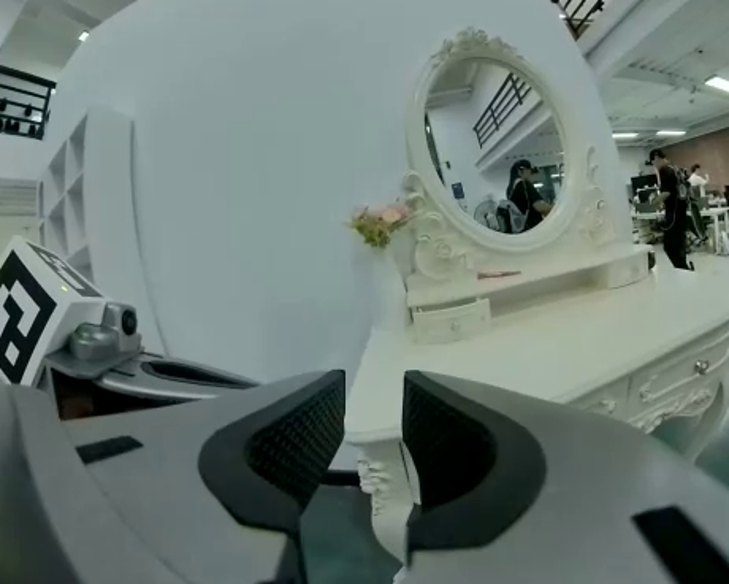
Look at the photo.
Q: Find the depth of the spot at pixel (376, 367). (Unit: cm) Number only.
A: 49.8
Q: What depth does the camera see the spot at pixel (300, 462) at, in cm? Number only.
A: 8.0
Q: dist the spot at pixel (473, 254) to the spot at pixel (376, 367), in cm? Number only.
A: 40.4
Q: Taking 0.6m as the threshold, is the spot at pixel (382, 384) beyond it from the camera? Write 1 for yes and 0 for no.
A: 0
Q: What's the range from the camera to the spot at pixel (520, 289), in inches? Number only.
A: 21.8
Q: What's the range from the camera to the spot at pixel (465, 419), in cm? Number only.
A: 7.0
